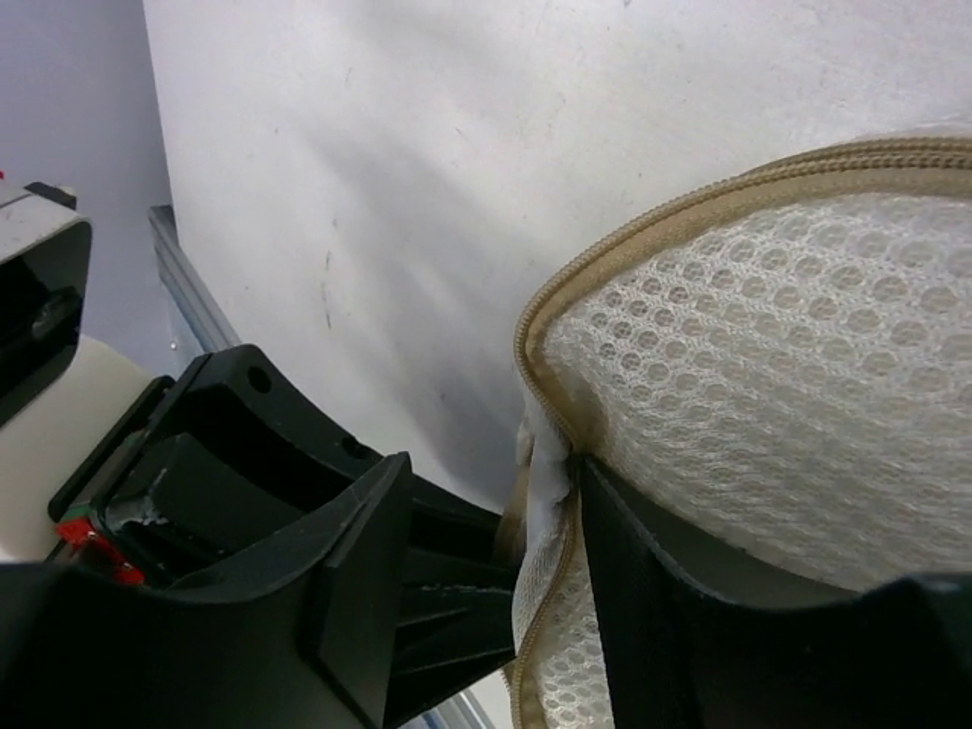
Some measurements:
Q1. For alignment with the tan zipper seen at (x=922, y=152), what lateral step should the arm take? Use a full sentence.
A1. The off-center distance of the tan zipper seen at (x=922, y=152) from the gripper centerline is 6.4 centimeters right.

